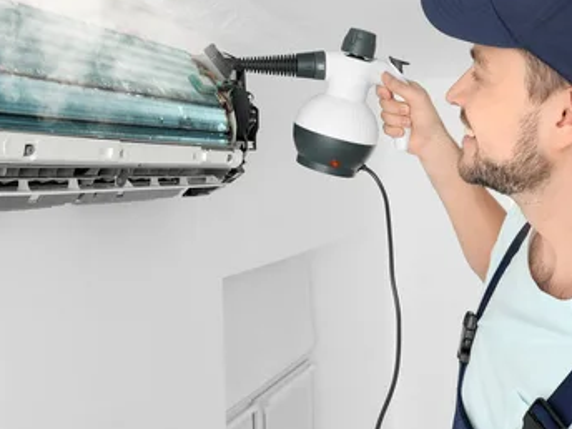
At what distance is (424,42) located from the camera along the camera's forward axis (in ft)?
8.47

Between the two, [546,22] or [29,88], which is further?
[546,22]

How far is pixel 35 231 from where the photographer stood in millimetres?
1226

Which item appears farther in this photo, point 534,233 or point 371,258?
point 371,258

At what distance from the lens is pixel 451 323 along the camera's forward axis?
149 inches

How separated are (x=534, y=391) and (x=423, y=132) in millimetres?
517

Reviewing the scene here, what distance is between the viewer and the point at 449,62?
3.09 metres

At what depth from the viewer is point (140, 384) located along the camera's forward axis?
152cm

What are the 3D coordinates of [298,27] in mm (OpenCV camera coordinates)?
(35, -519, 2224)

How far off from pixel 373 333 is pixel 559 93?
2423 mm

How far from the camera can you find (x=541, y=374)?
4.11 ft

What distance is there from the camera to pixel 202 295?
1744 mm

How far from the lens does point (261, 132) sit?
2.04 m

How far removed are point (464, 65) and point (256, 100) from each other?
58.7 inches

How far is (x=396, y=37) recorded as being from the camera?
8.10 ft

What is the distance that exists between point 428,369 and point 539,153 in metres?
2.79

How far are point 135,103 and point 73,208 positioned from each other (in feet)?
0.91

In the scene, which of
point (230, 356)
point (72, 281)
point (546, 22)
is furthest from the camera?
point (230, 356)

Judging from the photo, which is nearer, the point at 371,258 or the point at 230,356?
the point at 230,356

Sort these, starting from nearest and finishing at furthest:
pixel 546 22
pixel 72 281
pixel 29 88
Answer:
pixel 29 88 < pixel 546 22 < pixel 72 281

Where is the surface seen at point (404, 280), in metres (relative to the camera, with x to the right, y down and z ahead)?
(0.57, 0.31, 3.84)

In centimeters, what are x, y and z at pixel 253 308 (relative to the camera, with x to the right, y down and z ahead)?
(-10, 30, 261)

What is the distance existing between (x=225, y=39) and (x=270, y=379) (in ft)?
4.35
